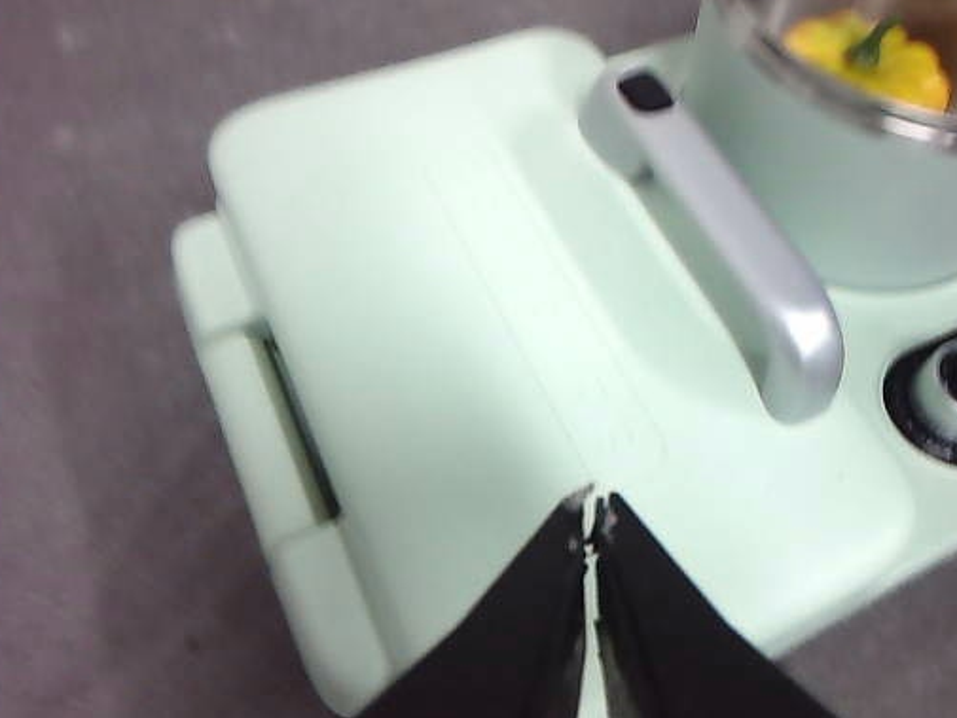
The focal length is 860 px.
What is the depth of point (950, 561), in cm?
35.4
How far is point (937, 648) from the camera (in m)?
0.34
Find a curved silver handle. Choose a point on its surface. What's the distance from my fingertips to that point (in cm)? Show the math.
Where the fingertips would meet: at (599, 523), depth ≈ 12.3 cm
Curved silver handle: at (791, 340), depth ≈ 26.0 cm
Ahead = object depth − fingertip depth = 26.0 − 12.3 = 13.7 cm
Right of the fingertips ≈ 5.9 cm
Down from the fingertips ≈ -2.3 cm
Straight-line distance = √(ahead² + right² + down²) = √(13.7² + 5.9² + (-2.3)²) = 15.1 cm
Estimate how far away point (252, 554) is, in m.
0.33
